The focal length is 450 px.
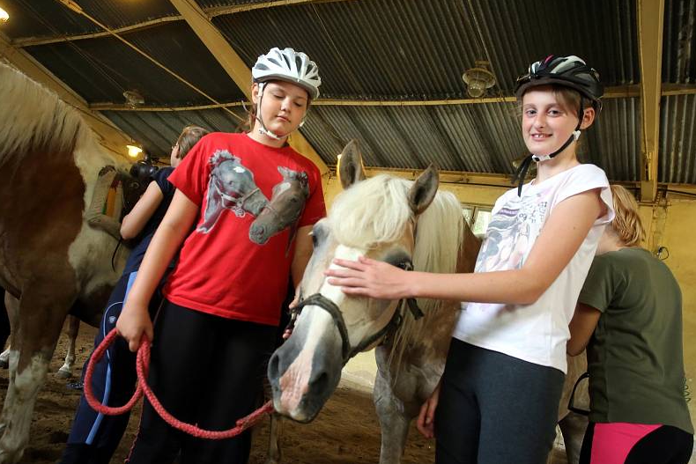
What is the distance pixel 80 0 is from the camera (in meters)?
6.77

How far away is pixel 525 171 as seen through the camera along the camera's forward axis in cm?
141

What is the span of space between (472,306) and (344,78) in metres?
5.96

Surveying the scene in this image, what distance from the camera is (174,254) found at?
1.45m

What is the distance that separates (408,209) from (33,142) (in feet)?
6.67

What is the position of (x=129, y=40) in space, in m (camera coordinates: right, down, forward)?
(-3.55, -3.10, 7.25)

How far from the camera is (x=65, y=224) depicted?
2227mm

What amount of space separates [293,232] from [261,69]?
1.89 ft

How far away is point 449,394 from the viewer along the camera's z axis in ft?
4.09

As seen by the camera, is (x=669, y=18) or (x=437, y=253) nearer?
(x=437, y=253)

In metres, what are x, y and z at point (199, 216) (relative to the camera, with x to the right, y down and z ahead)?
(-0.50, -0.05, 1.50)

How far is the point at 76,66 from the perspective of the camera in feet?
29.0

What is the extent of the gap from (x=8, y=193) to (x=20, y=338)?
27.7 inches

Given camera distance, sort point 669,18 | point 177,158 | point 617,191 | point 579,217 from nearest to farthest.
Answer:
point 579,217 → point 617,191 → point 177,158 → point 669,18

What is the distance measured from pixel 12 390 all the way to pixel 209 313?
1.36 metres

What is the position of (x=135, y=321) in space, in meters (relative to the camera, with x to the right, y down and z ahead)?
(-0.63, 0.27, 1.33)

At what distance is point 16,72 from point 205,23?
4.46m

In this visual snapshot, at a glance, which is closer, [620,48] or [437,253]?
[437,253]

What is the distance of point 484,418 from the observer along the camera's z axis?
43.6 inches

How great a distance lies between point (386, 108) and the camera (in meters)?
6.96

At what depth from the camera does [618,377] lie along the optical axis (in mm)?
1478

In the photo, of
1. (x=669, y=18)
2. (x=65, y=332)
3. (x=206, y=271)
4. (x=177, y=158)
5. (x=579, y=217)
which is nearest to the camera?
(x=579, y=217)

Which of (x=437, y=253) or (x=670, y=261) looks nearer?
(x=437, y=253)
